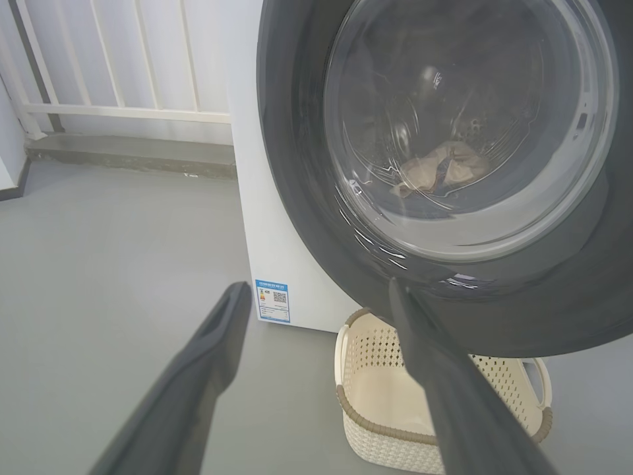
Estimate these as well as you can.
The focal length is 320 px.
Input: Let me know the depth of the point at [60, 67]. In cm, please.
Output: 133.4 cm
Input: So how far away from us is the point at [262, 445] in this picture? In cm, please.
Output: 49.0 cm
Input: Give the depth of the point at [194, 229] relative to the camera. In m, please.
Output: 1.077 m
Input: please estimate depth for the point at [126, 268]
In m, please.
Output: 0.900 m
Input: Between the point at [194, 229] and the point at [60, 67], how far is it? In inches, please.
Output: 37.6 in
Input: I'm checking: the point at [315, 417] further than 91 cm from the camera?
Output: No
